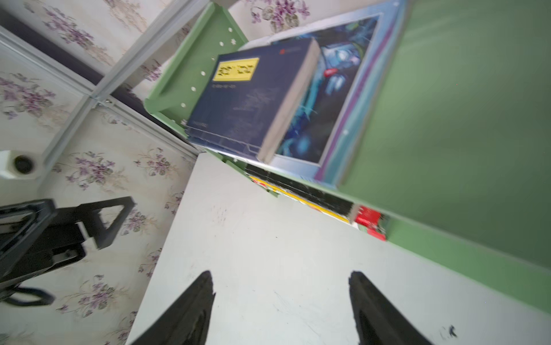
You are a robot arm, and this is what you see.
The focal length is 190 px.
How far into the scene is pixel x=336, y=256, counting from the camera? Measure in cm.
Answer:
39.1
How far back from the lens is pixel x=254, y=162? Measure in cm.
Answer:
20.5
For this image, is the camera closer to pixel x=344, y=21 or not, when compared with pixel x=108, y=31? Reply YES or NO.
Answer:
YES
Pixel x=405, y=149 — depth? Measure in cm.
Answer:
13.3
